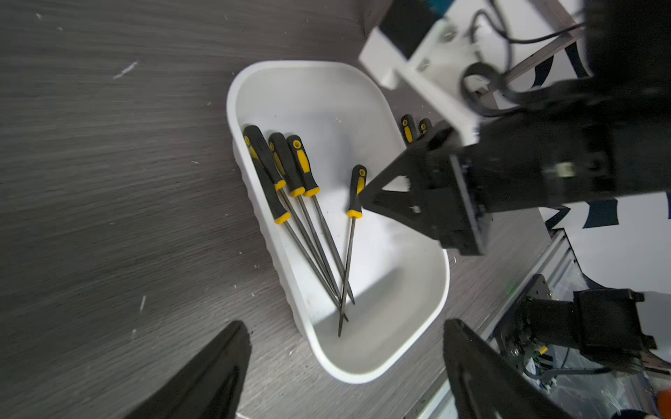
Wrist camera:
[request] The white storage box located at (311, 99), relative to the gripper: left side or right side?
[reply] left
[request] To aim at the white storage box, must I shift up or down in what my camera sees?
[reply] up
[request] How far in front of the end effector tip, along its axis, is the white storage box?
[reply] about 0.211m
